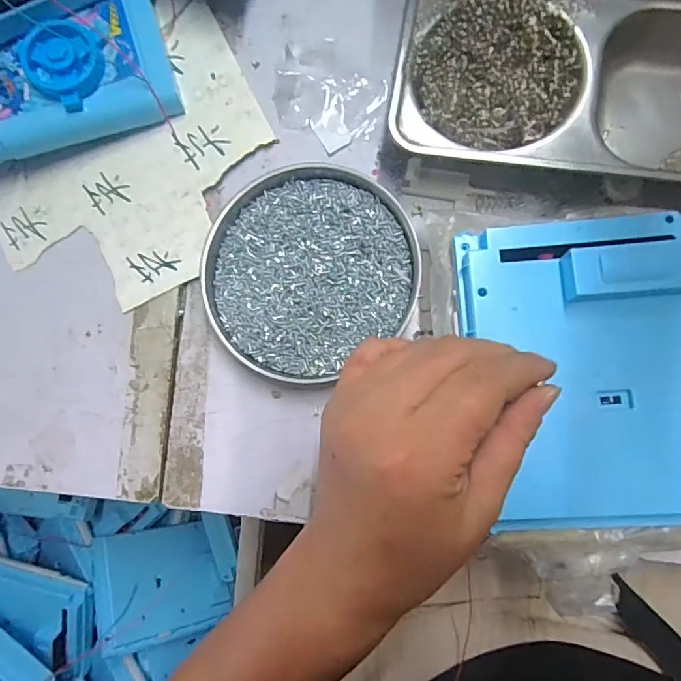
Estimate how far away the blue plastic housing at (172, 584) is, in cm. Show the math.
Endpoints: (94, 599), (236, 565)
True size ≈ 17.9 cm
Size in the image = √((236 − 94)² + (599 − 565)²) = 146 px
Focal length ≈ 480 px
Depth = focal length × true size ÷ size in the image = 480 × 17.9 ÷ 146 = 58.8 cm
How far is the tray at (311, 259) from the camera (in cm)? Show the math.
Endpoints: (200, 273), (422, 273)
True size ≈ 14.5 cm
Size in the image = 422 − 200 = 222 px
Depth = focal length × true size ÷ size in the image = 480 × 14.5 ÷ 222 = 31.4 cm
